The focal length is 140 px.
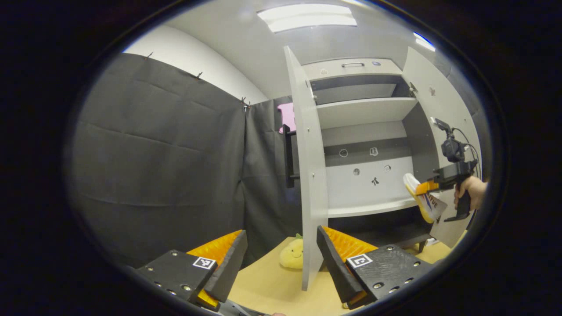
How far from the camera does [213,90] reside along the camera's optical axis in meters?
1.419

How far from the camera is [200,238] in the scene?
92.0 cm

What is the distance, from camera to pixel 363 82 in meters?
0.623

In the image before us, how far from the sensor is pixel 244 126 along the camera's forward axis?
1.841m

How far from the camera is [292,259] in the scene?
641mm

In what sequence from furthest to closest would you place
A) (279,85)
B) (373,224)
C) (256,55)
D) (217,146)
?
(279,85), (256,55), (217,146), (373,224)

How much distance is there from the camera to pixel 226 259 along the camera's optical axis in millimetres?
83

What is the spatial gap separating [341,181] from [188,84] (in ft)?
5.741

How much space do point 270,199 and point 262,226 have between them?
0.364m

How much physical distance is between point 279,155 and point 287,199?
1.732 feet

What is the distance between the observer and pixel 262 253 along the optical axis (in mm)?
1245

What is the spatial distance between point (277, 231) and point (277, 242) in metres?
0.144

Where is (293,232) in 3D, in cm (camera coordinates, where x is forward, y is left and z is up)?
(120.2, -12.8, -79.6)

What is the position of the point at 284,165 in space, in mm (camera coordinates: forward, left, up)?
(1428, -36, -61)

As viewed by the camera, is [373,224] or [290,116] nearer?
[373,224]

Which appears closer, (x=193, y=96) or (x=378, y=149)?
(x=378, y=149)

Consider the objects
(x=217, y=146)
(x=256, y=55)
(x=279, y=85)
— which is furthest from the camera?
(x=279, y=85)

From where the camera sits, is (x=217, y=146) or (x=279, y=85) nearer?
(x=217, y=146)

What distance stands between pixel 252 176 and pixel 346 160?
3.448ft

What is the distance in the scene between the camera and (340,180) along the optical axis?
2.452 feet

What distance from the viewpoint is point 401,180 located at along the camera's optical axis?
22.90 inches

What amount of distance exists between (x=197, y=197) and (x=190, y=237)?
431 millimetres

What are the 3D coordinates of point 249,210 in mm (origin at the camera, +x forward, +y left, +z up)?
(1428, 341, -618)
